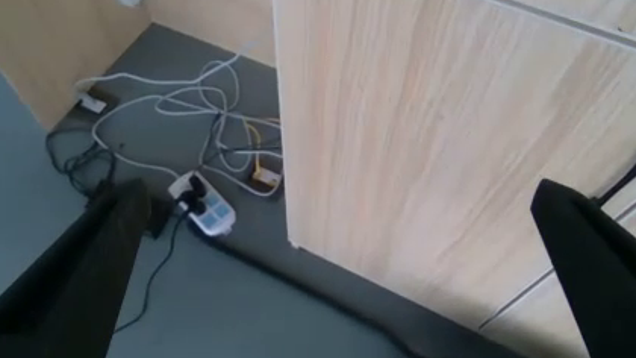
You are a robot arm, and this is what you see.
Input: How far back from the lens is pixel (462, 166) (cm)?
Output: Approx. 61.4 cm
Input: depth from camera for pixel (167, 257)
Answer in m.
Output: Approx. 1.051 m
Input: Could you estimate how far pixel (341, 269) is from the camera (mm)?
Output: Approx. 1049 mm
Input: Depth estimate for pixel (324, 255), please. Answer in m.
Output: Approx. 0.998 m
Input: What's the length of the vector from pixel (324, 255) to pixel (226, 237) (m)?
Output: Approx. 0.227 m
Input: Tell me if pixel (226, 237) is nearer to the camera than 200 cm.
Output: Yes
